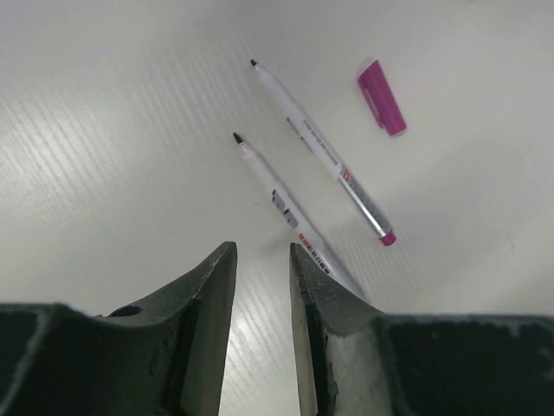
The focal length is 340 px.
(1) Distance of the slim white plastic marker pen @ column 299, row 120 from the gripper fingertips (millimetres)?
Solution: About 81 mm.
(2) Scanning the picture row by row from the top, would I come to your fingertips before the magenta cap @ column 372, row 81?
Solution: No.
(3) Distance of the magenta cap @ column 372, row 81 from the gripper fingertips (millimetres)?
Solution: About 113 mm.
